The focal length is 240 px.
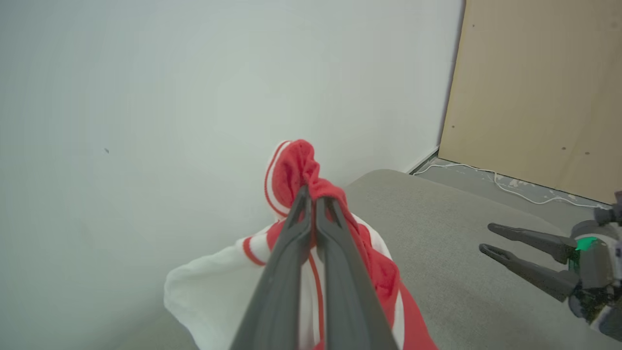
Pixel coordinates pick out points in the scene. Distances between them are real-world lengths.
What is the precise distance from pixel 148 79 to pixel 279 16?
29.1 centimetres

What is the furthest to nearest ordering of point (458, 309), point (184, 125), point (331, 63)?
point (331, 63) → point (184, 125) → point (458, 309)

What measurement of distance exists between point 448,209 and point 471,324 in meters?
0.27

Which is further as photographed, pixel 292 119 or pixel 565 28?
pixel 565 28

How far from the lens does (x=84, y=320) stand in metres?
0.40

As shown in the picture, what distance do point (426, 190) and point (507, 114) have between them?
881mm

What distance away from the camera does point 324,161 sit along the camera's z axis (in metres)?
0.71

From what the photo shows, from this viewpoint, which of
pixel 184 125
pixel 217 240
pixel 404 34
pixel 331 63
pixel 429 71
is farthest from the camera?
pixel 429 71

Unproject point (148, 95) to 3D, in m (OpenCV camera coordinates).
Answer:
(-0.259, -0.119, 0.382)

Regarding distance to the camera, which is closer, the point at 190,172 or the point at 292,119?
the point at 190,172

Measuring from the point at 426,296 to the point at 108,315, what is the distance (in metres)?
0.56

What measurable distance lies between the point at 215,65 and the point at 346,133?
43.8cm

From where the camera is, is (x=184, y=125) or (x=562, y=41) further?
(x=562, y=41)

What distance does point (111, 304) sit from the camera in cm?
42.0

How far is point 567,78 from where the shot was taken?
912 millimetres

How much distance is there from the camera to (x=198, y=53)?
415 mm

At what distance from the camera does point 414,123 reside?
107.2 cm

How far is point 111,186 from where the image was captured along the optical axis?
1.240ft

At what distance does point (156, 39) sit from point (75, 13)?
0.10 meters

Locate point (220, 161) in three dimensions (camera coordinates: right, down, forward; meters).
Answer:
(-0.182, -0.013, 0.495)

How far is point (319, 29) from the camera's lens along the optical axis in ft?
1.91

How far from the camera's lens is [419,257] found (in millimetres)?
419

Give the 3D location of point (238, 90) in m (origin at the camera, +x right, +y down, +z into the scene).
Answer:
(-0.141, -0.157, 0.481)
